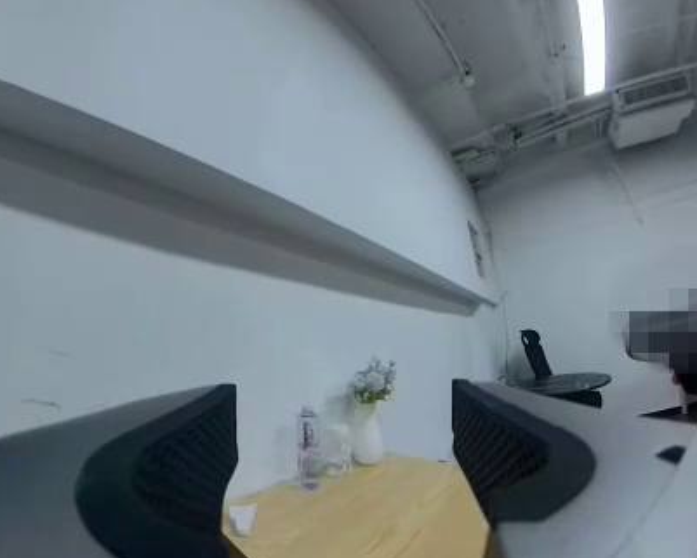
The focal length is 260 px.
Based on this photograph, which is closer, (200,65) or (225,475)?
(225,475)

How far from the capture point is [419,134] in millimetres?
1814

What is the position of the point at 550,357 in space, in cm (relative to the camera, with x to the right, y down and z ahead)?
(210.2, 84.8, 232.9)

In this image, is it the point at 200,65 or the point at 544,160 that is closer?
the point at 200,65

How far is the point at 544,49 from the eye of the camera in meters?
1.450

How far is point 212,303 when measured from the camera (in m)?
0.608

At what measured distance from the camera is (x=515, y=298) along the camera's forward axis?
2730 mm

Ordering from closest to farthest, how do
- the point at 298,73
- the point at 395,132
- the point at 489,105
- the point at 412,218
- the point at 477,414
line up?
the point at 477,414 < the point at 298,73 < the point at 412,218 < the point at 395,132 < the point at 489,105

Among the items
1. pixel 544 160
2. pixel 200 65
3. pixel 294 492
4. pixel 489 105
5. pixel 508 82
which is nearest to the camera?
pixel 200 65

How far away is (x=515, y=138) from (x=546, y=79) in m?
0.669

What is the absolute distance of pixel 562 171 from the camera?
255.1 cm

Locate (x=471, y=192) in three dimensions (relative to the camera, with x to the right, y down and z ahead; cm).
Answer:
(157.7, -109.0, 305.2)

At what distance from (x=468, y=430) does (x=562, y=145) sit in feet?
13.109

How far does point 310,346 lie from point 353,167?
66.0 centimetres

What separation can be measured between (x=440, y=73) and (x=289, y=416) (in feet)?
8.071

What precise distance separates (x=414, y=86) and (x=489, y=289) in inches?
81.07

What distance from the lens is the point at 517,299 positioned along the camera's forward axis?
8.903ft

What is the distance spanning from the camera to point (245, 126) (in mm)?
572

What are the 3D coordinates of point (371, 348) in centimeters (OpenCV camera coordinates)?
(9.3, 28.9, 106.9)

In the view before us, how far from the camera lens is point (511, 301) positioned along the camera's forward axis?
274.6 centimetres

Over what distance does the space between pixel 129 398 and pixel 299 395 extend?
459 mm

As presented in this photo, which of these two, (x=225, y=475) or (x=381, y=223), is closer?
(x=225, y=475)

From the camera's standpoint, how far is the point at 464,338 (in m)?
2.080
